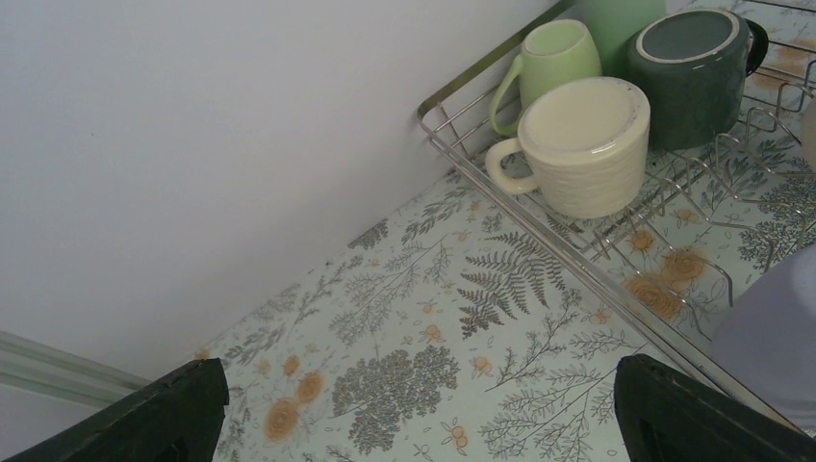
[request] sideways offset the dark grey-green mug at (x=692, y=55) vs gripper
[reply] Just about 215 mm right.
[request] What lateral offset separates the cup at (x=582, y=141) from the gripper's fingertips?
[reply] 128 mm right, more or less.
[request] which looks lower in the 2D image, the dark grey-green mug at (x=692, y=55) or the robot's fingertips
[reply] The robot's fingertips are lower in the 2D image.
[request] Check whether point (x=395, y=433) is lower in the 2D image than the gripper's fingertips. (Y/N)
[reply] Y.
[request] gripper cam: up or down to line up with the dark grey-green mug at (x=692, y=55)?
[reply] It's up.
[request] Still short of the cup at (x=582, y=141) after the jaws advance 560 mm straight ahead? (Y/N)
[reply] N.
